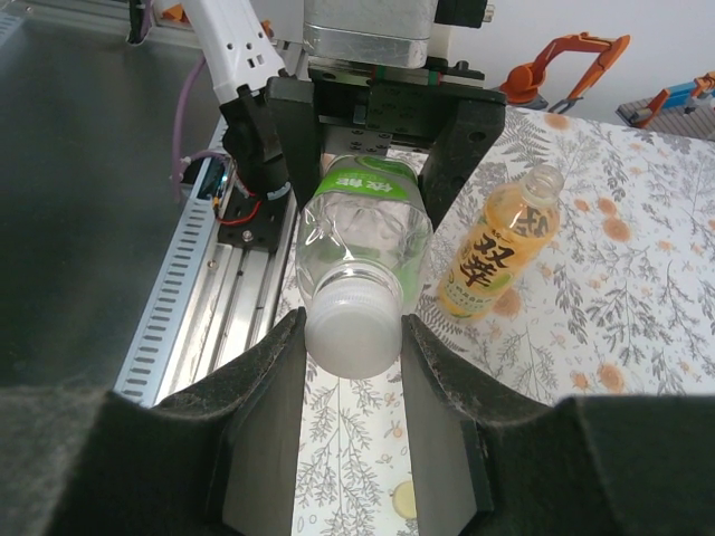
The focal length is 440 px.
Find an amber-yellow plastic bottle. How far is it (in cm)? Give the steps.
Pixel: (499, 251)
Opposite edges: (477, 220), (527, 264)
Apparent size = √((527 − 477)² + (264 − 220)²) = 67 px
True size ≈ 5.7 cm
Depth = focal length × true size / apparent size = 440 × 5.7 / 67 = 37.4 cm
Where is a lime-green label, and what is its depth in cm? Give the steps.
Pixel: (365, 183)
Opposite edges: (321, 181), (399, 185)
Apparent size = √((399 − 321)² + (185 − 181)²) = 78 px
True size ≈ 3.5 cm
Depth = focal length × true size / apparent size = 440 × 3.5 / 78 = 19.7 cm
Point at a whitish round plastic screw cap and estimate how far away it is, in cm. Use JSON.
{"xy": [352, 322], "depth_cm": 13.7}
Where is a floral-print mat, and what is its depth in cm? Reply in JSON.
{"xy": [626, 324], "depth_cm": 51.9}
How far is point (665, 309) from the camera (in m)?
0.538
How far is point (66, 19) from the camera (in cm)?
68.5
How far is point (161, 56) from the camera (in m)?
0.667
